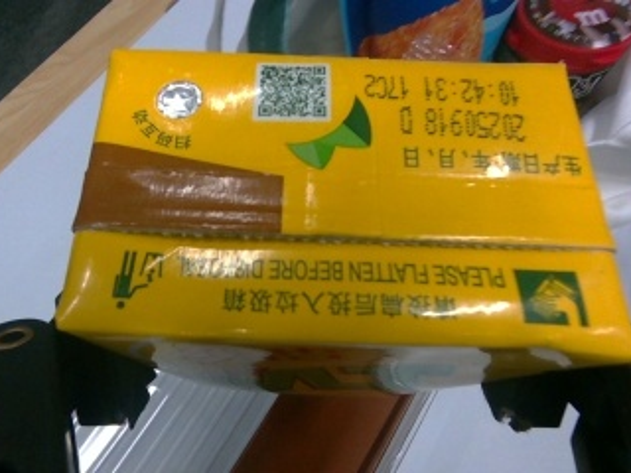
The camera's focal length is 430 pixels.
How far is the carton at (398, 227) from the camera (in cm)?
6.7
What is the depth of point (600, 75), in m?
0.24
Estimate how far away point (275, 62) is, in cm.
7.7
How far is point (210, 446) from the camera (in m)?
0.24
